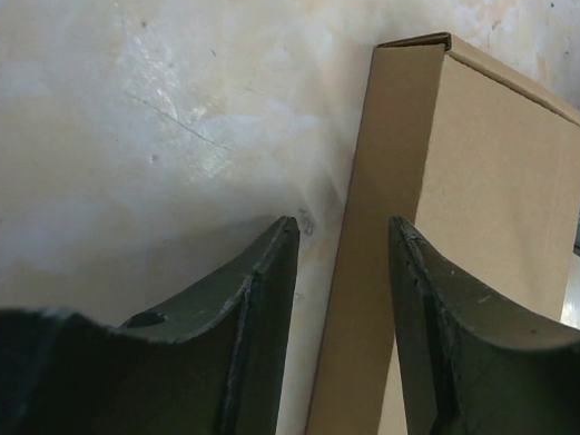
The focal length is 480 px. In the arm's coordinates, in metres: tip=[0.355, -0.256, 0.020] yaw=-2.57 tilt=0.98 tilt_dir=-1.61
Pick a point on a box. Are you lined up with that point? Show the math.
Box: pixel (474, 151)
Spot straight below the gripper: (310, 222)
Gap right in the picture ≈ 0.050 m
Gap up in the picture ≈ 0.022 m
Picture right, in the arm's axes = (cos(yaw), sin(yaw)) = (cos(-2.57), sin(-2.57)) = (-0.841, -0.541)
Picture up, in the arm's axes = (-sin(yaw), cos(yaw)) = (0.541, -0.841)
Move = gap right × picture right + gap up × picture up = 0.050 × (-0.841, -0.541) + 0.022 × (0.541, -0.841) = (-0.030, -0.046) m
Target = tip + move = (0.355, -0.256) + (-0.030, -0.046) = (0.325, -0.302) m
Distance to move = √((-0.030)² + (-0.046)²) = 0.055 m
Lined up (within 0.02 m)? 0.055 ≥ 0.02, so no
